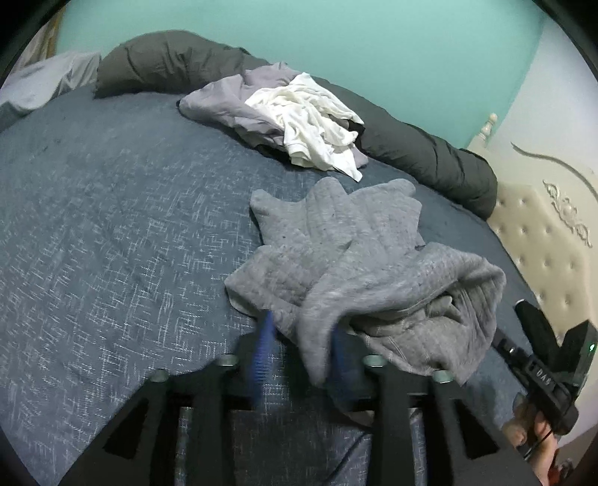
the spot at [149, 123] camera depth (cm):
36.1
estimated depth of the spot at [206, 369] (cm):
7.1
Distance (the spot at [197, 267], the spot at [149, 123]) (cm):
40.1
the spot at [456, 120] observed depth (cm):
85.7
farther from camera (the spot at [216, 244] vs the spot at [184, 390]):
spot at [216, 244]
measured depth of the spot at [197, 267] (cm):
20.6
